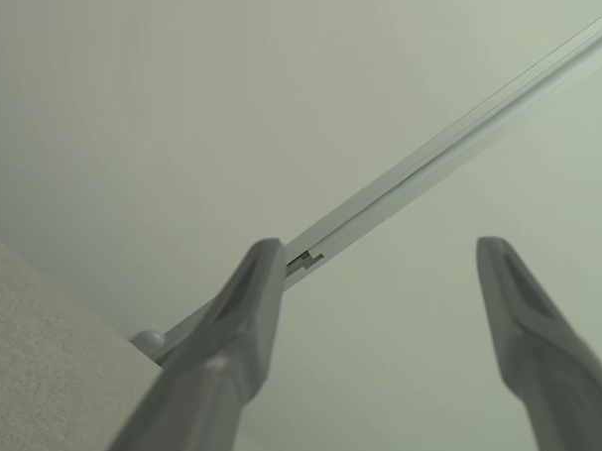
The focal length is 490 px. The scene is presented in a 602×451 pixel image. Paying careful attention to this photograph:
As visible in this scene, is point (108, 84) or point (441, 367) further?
point (441, 367)

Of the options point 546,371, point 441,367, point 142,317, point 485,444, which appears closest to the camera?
point 546,371

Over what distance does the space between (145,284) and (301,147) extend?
0.300 meters

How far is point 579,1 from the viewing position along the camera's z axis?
2.163ft

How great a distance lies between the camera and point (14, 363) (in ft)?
1.096

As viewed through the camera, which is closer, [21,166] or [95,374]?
[95,374]

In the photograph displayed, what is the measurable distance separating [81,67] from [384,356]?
0.649 meters

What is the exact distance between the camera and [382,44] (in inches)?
25.85

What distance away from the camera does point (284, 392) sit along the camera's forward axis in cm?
87.9

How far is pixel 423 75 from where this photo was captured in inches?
26.88

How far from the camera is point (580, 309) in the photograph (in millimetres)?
904

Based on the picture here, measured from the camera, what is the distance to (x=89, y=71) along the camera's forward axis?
24.53 inches

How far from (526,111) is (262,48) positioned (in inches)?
16.28

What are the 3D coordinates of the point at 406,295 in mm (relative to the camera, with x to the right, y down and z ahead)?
(186, 125, 842)

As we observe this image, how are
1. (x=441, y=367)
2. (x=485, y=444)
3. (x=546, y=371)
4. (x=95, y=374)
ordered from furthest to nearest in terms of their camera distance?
(x=485, y=444), (x=441, y=367), (x=95, y=374), (x=546, y=371)

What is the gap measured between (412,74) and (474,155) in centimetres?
16.8

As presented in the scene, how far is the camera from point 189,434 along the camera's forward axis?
7.0cm

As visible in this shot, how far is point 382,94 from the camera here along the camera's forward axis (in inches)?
27.08

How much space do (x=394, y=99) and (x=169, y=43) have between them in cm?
30.3

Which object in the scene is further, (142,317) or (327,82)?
(142,317)

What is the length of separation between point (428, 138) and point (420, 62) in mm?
115

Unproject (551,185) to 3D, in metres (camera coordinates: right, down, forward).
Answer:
(0.437, -0.069, 0.790)

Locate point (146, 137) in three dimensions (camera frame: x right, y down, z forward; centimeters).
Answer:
(-19.3, -11.3, 66.5)
